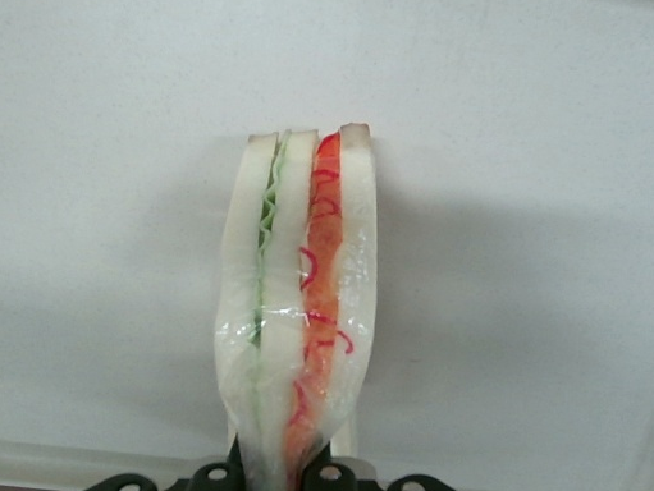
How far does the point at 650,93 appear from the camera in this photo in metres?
0.20

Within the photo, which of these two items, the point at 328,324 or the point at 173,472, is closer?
the point at 328,324

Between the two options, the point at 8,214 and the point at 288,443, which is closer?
the point at 288,443

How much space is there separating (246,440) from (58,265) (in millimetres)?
145

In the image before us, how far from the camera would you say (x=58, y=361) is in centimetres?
23.7

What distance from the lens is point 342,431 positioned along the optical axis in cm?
14.1

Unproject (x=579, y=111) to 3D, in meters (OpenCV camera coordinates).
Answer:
(0.104, -0.055, 0.207)

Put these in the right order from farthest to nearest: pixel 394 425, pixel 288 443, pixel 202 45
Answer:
pixel 394 425, pixel 202 45, pixel 288 443

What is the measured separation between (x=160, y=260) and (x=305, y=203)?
0.300 ft

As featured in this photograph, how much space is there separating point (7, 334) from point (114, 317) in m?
0.05

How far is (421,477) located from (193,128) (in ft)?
0.53

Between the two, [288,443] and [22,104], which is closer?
[288,443]

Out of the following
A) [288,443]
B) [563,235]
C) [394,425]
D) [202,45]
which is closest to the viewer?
[288,443]

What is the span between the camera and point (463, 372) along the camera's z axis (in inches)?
9.45

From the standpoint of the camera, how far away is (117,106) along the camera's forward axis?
0.21m

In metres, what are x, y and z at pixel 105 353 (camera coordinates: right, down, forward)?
(-0.107, 0.052, 0.237)

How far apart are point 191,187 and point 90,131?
1.84 inches

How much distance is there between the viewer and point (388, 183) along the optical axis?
21.5cm

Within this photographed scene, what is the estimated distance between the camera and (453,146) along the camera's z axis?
8.29 inches

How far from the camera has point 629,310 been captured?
0.23m

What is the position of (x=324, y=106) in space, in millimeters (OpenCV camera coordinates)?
(-1, -56, 207)

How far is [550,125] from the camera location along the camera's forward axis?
0.684 ft
